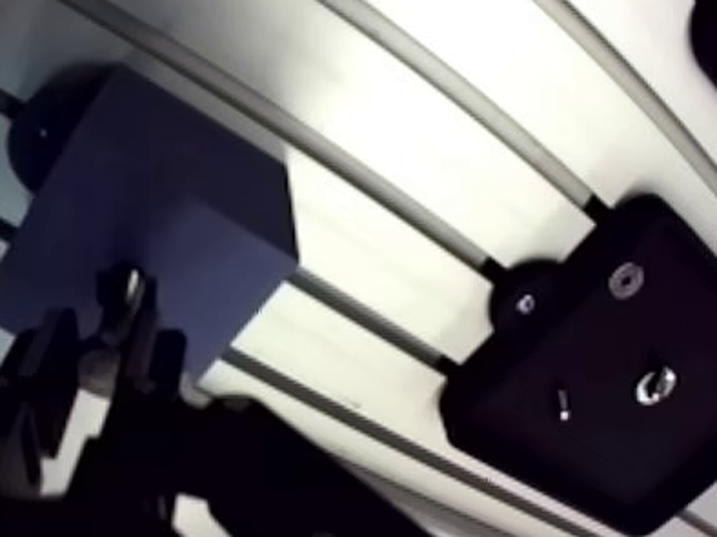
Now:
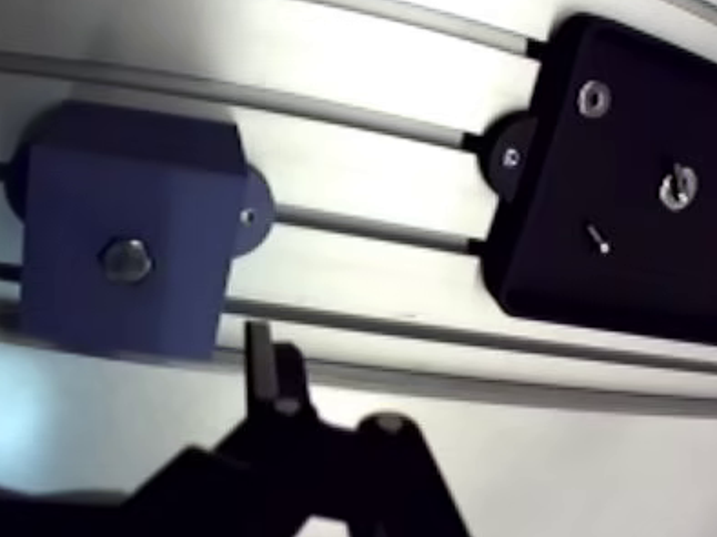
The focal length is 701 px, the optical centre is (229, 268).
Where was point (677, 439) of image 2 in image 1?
out of view
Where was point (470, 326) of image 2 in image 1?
[406, 434]
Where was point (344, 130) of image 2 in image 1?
[381, 211]
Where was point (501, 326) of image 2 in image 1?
[435, 445]
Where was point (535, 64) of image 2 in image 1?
[590, 224]
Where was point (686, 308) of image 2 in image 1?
[605, 487]
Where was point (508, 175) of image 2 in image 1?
[514, 318]
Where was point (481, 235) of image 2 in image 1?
[458, 359]
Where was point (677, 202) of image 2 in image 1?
[648, 398]
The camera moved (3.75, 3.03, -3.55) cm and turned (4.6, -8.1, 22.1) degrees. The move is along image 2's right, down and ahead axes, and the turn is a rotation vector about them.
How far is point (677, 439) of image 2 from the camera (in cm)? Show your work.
In image 1: out of view, so can't triangulate
Estimated depth: about 37.9 cm
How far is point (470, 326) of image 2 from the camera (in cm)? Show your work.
In image 1: (406, 434)
Lens distortion: too large to triangulate
Estimated depth: about 34.5 cm
